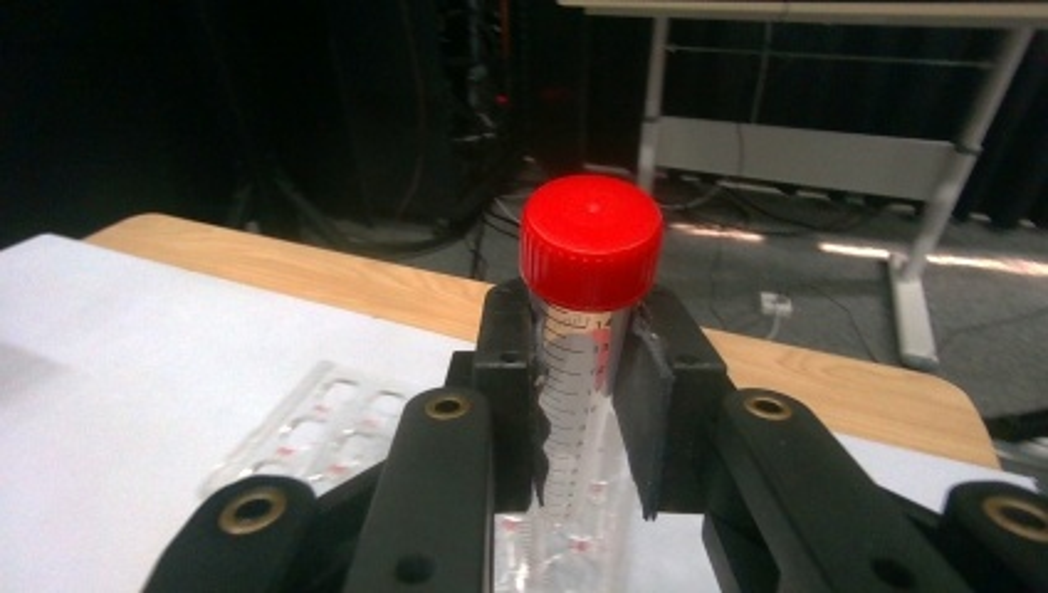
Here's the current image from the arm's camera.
Query: Is the red cap more than 4 centimetres in width? True or false?
Result: false
